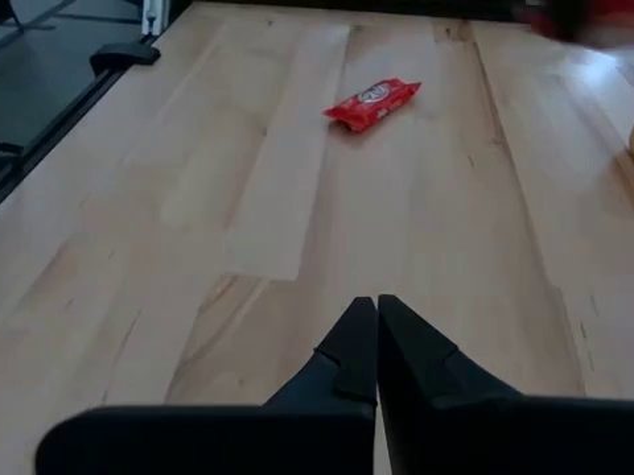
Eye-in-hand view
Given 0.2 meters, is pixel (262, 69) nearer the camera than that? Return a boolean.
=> False
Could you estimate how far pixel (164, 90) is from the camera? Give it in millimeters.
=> Pixel (164, 90) sits about 378 millimeters away.
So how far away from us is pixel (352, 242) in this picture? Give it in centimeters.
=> Looks like 25.4 centimeters.
